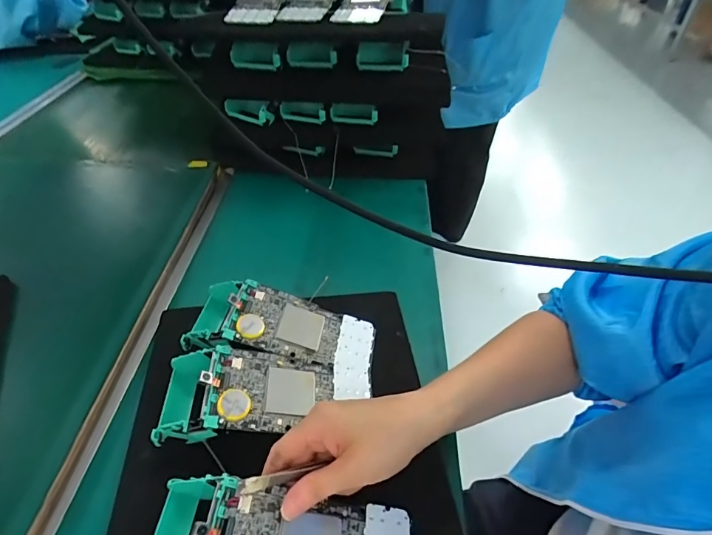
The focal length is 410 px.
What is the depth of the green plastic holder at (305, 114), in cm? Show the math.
Opposite edges: (279, 109), (325, 114)
True size ≈ 6.6 cm
Size in the image = sqrt((325 - 279)^2 + (114 - 109)^2) = 46 px
Distance = focal length * true size / size in the image = 410 * 6.6 / 46 = 58.8 cm
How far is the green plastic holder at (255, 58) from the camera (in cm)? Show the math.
Opposite edges: (229, 54), (280, 58)
True size ≈ 6.8 cm
Size in the image = sqrt((280 - 229)^2 + (58 - 54)^2) = 51 px
Distance = focal length * true size / size in the image = 410 * 6.8 / 51 = 54.7 cm
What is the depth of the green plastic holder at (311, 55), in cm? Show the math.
Opposite edges: (286, 55), (336, 55)
True size ≈ 6.6 cm
Size in the image = 336 - 286 = 50 px
Distance = focal length * true size / size in the image = 410 * 6.6 / 50 = 54.1 cm
